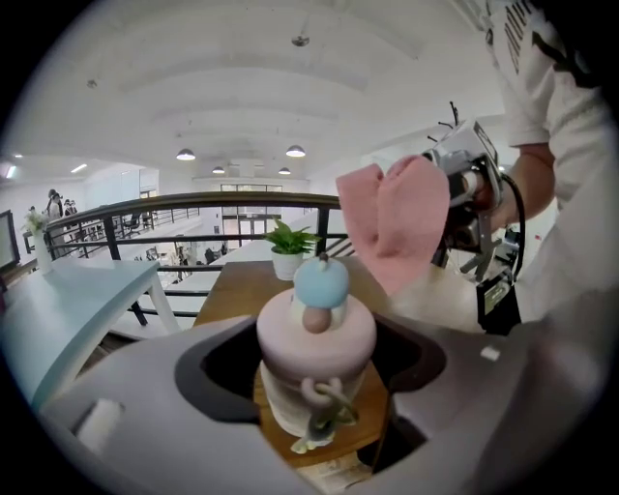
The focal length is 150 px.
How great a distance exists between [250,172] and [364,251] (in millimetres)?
7367

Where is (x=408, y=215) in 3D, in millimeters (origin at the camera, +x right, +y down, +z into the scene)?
(68, -23, 91)

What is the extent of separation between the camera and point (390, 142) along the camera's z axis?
6.918 feet

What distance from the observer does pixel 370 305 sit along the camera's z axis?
0.355 metres

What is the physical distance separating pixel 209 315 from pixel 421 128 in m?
2.795

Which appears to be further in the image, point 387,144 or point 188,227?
point 188,227

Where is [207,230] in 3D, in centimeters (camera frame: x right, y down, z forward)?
(-578.4, -91.4, 691.4)

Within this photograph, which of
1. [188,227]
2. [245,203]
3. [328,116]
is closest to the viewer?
[245,203]

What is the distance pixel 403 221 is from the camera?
94 millimetres

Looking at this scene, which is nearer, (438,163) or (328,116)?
(438,163)

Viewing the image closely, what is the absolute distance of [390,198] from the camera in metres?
0.095

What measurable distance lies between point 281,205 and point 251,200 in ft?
0.518

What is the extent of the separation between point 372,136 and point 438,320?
10.994ft

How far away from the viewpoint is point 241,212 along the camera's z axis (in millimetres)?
7207

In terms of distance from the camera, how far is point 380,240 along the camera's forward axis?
0.365 feet

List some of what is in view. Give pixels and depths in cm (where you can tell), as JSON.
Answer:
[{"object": "cloth", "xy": [395, 219], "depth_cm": 9.7}, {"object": "drink container", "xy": [316, 349]}]

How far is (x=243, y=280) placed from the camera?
1.433 feet

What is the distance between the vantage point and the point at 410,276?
109 millimetres
